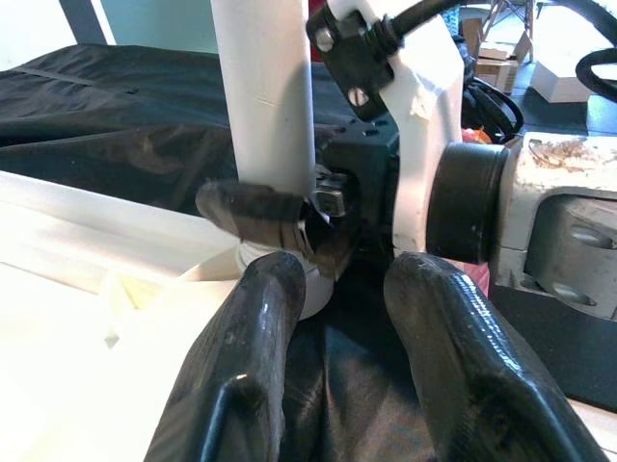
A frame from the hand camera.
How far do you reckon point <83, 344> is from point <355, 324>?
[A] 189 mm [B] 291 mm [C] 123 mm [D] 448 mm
[C]
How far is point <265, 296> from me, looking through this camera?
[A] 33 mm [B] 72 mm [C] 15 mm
[B]
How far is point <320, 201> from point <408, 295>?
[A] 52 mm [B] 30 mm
[A]
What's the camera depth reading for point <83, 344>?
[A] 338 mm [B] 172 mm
[B]
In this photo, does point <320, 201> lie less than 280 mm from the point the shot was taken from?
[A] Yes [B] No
[A]
